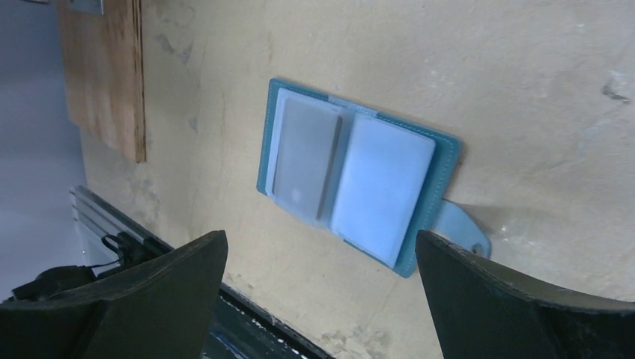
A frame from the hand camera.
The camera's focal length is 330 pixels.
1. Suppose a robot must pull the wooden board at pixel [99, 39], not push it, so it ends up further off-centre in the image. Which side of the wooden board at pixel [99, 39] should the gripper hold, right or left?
Left.
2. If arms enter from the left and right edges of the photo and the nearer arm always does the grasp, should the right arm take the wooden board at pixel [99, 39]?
No.
